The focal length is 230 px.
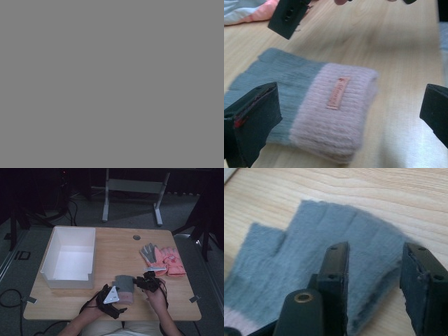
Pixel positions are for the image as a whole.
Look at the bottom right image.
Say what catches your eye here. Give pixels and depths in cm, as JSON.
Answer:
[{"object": "glove", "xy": [304, 247], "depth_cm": 17.8}]

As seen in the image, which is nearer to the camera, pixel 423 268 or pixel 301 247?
pixel 423 268

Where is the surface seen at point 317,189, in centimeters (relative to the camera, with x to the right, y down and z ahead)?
(-1.7, -5.7, 21.1)

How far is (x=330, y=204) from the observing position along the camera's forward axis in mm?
191

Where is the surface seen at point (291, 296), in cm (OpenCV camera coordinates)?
(-1.3, 1.4, 7.1)

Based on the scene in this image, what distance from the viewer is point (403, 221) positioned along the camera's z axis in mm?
171

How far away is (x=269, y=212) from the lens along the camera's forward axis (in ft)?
0.707

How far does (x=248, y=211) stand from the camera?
22.3 centimetres

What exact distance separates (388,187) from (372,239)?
5.7 centimetres

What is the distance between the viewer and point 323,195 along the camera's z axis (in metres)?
0.206

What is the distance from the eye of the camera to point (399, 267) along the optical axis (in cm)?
14.3

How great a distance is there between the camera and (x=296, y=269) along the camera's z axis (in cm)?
16.9

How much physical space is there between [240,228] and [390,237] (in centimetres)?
14.0

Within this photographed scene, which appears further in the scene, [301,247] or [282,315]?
[301,247]

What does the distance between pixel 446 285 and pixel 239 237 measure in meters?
0.189

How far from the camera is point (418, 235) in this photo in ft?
0.535

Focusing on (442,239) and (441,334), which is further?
(442,239)
